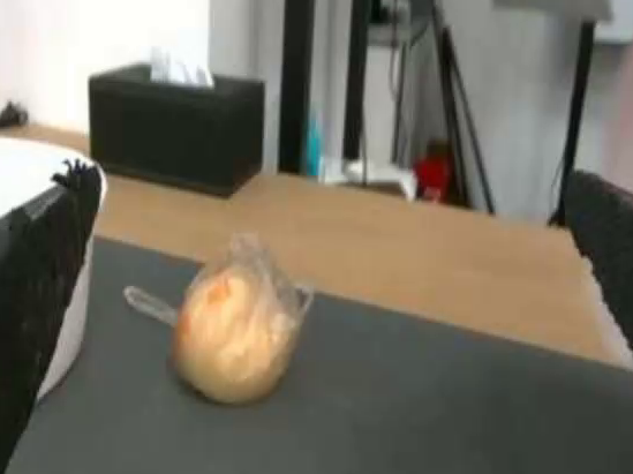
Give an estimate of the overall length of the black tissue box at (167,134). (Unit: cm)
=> Looks like 22.5 cm.
